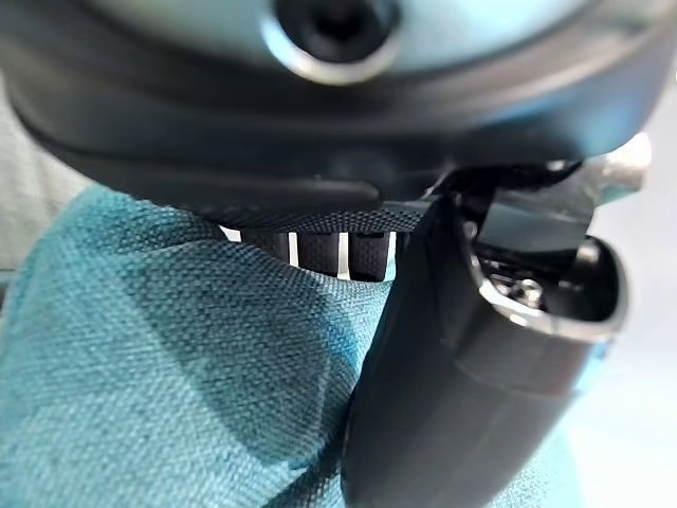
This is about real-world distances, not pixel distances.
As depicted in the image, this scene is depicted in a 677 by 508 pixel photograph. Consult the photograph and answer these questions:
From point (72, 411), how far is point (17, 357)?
1.9cm

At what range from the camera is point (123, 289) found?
75mm

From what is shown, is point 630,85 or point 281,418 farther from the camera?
point 281,418

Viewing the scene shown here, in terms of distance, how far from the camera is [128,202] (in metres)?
0.079

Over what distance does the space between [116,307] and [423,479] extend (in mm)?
80

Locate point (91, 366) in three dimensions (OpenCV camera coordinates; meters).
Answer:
(-0.056, 0.021, 0.069)

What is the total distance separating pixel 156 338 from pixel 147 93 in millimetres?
53

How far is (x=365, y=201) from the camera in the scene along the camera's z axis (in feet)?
0.218

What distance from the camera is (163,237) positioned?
7.9cm

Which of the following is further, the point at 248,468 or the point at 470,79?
the point at 248,468

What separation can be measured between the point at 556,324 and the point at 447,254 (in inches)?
0.82

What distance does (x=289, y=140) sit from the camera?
0.051 metres

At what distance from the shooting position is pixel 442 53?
0.042m

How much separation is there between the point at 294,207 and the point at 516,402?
0.057 metres

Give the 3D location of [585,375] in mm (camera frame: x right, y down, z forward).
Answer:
(41, 19, 57)

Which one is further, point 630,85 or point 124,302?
point 124,302

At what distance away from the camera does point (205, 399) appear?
0.074m

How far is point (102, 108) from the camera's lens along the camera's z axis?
48 millimetres

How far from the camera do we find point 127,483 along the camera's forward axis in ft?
0.209

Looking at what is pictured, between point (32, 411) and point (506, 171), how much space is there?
105 mm

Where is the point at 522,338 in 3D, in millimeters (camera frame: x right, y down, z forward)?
(27, 12, 52)
